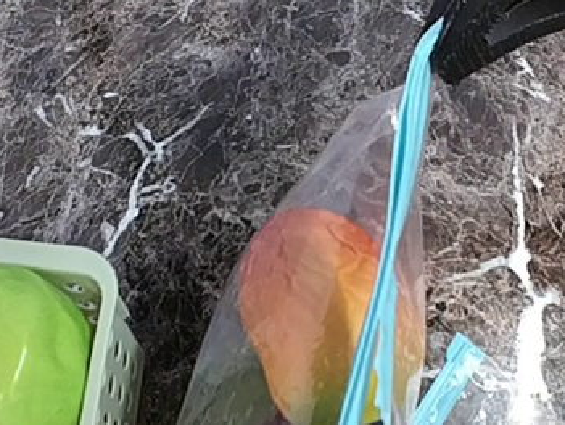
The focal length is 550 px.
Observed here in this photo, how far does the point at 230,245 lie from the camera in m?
0.291

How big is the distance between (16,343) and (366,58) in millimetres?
287

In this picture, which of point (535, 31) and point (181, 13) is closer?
point (535, 31)

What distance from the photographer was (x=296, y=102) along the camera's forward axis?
341mm

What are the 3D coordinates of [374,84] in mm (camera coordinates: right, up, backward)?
(59, 83, -349)

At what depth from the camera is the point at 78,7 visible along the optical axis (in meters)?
0.398

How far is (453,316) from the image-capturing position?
10.58 inches

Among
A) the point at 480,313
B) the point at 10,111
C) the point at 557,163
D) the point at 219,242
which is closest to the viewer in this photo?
the point at 480,313

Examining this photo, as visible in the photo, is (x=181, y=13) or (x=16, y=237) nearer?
(x=16, y=237)

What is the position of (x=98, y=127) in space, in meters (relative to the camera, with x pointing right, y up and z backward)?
(-0.116, 0.053, -0.333)

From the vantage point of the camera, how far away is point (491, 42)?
145 mm

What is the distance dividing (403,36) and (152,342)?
266 millimetres

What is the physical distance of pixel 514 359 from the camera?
0.838 ft

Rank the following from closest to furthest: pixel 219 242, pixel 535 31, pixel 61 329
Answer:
pixel 535 31, pixel 61 329, pixel 219 242

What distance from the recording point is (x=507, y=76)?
356 mm

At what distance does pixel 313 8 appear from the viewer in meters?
0.389

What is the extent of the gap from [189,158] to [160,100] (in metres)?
0.052

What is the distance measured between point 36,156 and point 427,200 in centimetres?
23.9

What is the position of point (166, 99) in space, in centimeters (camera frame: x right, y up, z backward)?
(-7.4, 7.3, -34.4)

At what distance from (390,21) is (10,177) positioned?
282 millimetres

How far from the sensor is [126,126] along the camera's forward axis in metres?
0.333

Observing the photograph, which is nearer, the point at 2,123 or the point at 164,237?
the point at 164,237

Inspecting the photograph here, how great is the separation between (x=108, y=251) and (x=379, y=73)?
205 mm
